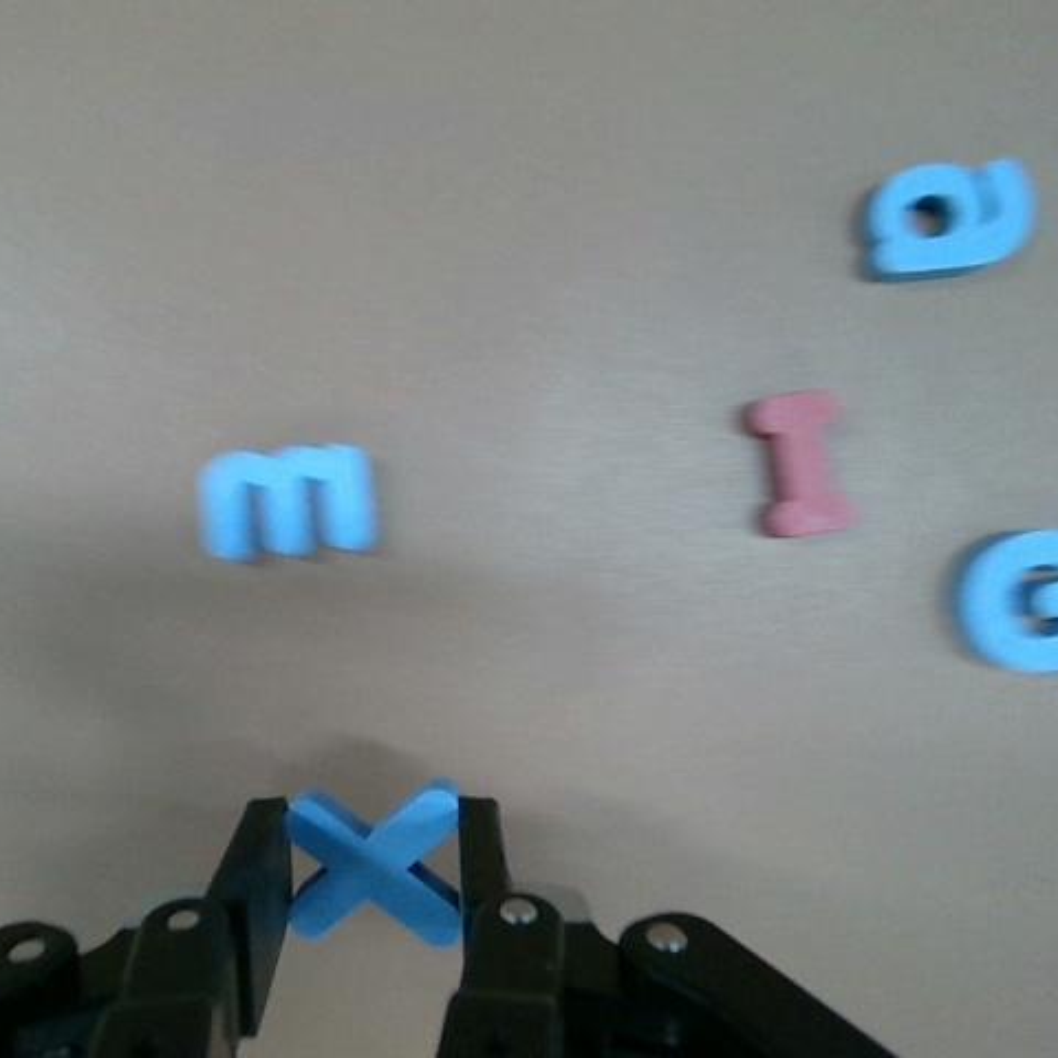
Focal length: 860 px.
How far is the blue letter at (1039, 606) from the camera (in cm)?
19.2
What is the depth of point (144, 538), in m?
0.200
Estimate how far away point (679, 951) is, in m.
0.105
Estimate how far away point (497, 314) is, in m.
0.197
